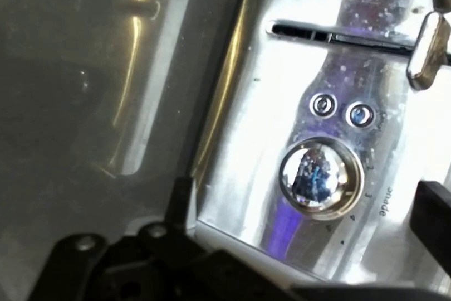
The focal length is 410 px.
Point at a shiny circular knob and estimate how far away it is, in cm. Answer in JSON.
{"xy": [320, 170], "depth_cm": 19.9}
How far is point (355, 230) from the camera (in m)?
0.196
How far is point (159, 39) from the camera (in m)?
0.233
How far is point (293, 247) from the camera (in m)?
0.212
